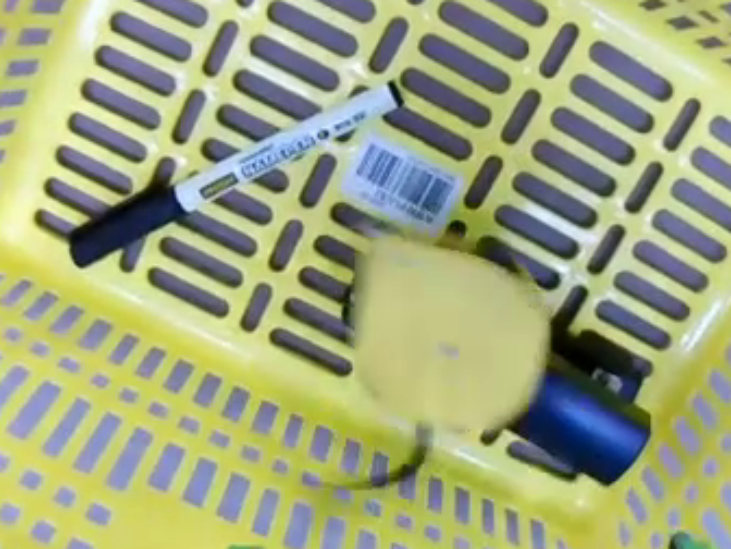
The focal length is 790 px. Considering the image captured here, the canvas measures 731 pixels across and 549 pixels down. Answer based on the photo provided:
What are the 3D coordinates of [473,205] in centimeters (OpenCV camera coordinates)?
(3.9, -2.5, 28.8)

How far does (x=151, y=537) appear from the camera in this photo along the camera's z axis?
219mm

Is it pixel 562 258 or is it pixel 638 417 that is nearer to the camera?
pixel 638 417

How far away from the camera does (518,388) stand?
0.765 ft

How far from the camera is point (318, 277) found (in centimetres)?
30.2

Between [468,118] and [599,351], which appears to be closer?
[468,118]

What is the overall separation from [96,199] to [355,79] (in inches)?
4.33

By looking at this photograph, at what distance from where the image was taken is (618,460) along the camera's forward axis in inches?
9.90

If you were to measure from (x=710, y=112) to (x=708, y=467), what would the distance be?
13.1cm

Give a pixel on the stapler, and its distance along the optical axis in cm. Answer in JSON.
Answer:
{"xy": [581, 417], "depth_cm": 25.2}

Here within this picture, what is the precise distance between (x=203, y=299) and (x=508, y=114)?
13.4 centimetres

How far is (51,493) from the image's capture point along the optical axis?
0.215 metres

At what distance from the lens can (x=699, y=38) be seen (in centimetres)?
24.2

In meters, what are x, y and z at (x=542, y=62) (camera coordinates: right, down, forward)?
(0.062, -0.076, 0.271)

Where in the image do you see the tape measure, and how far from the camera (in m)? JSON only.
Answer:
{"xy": [444, 332], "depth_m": 0.233}

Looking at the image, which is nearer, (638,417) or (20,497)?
(20,497)

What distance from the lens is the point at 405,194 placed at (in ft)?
0.936

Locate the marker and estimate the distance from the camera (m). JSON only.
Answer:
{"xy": [229, 173], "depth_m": 0.277}

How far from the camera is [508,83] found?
0.900 feet

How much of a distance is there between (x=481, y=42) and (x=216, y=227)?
11.9 cm
